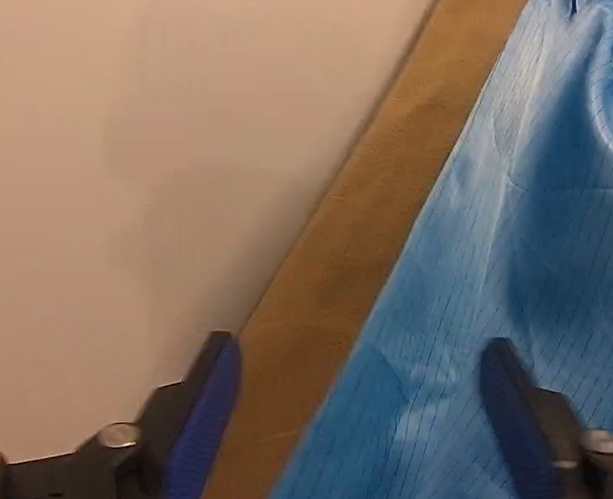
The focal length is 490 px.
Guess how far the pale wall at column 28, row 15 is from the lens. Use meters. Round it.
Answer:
Roughly 0.15 m from the viewpoint.
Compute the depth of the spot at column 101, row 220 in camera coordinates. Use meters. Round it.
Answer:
I'd say 0.20 m.
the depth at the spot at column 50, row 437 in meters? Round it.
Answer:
Depth: 0.21 m.
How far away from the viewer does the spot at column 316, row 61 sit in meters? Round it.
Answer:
Depth: 0.25 m.
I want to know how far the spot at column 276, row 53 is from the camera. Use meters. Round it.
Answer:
0.23 m from the camera.
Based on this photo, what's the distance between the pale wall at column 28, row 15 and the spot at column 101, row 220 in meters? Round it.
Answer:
Somewhere around 0.09 m.
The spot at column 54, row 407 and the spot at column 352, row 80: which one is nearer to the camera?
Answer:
That's the spot at column 54, row 407.
